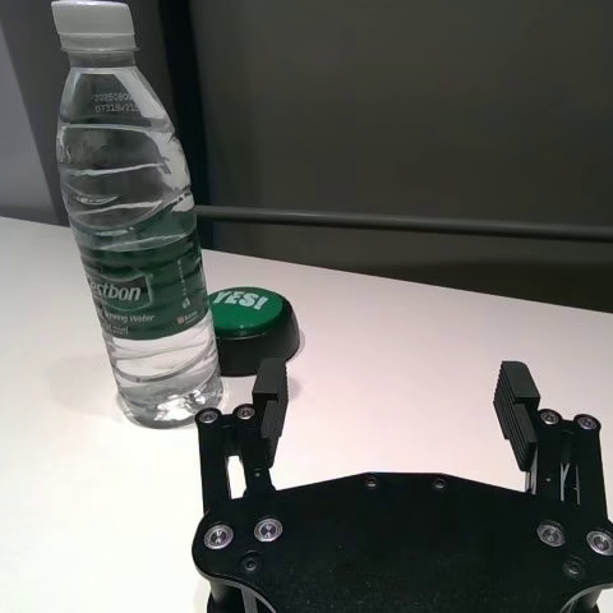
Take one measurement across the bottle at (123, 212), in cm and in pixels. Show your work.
Physical span ≈ 6.0 cm
Edge pixels: (69, 221), (191, 201)
Span in the image = √((191 − 69)² + (221 − 201)²) = 124 px
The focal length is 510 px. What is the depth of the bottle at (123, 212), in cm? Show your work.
Depth = focal length × physical span / span in the image = 510 × 6.0 / 124 = 24.7 cm
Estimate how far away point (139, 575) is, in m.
0.24
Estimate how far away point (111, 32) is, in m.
0.22
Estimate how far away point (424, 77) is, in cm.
83.5
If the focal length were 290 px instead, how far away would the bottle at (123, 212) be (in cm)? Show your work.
Depth = focal length × physical span / span in the image = 290 × 6.0 / 124 = 14.0 cm
